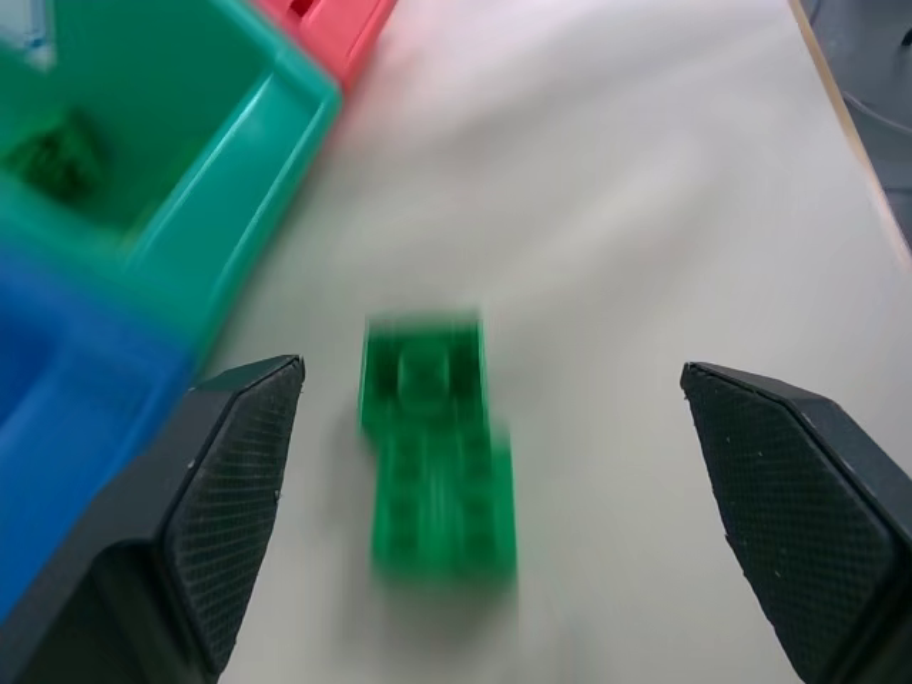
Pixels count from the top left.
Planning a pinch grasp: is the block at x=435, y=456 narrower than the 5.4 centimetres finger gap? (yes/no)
Yes.

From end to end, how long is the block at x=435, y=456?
About 2.8 inches.

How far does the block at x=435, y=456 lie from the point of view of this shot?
About 5.6 inches.

